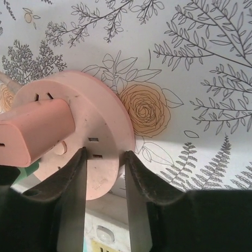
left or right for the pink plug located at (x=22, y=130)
left

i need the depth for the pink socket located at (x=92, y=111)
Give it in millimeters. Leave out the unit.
133

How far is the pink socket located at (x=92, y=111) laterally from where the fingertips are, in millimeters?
9 to the left

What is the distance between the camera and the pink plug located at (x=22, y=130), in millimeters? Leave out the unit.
107

